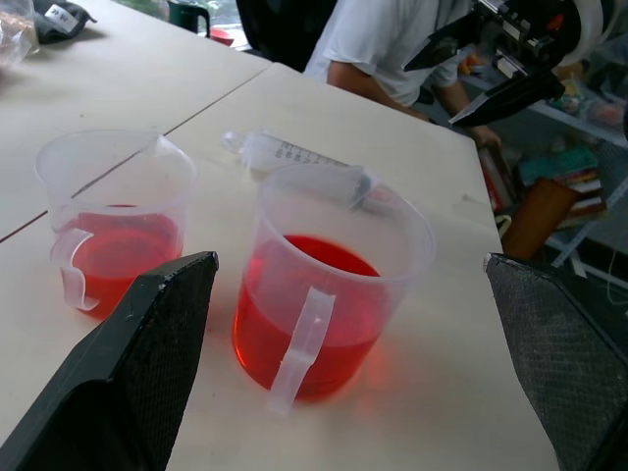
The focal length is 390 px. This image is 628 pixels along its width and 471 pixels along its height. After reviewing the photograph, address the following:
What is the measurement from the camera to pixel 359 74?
0.87 m

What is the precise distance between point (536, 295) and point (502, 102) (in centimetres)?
21.9

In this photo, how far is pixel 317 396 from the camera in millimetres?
214

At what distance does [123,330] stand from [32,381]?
16.5cm

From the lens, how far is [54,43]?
471 mm

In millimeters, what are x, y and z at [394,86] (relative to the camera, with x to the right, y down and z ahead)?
(194, -356, 911)

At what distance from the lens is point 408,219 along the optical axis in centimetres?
21.3

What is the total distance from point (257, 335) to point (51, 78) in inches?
15.53

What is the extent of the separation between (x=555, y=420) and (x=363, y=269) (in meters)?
0.17

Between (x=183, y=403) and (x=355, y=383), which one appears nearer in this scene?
(x=183, y=403)

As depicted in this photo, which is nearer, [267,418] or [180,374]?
[180,374]

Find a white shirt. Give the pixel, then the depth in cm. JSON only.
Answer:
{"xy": [393, 40], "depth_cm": 86.4}

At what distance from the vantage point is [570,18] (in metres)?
0.24

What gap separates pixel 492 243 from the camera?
16.30 inches

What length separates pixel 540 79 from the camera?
0.25m

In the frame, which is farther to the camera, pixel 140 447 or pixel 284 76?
pixel 284 76

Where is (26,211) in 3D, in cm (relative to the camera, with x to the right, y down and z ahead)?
(-19.5, -1.8, 26.1)

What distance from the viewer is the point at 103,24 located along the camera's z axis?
1.875 ft
